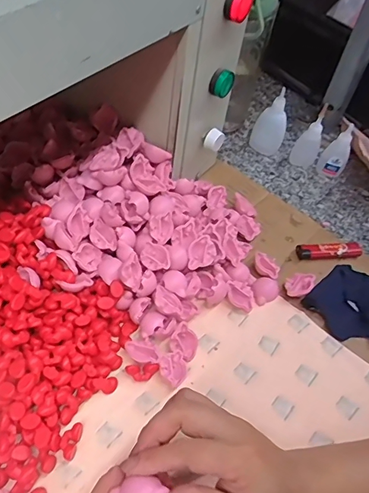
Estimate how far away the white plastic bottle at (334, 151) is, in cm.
58.4
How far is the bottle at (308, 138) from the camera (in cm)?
59.2
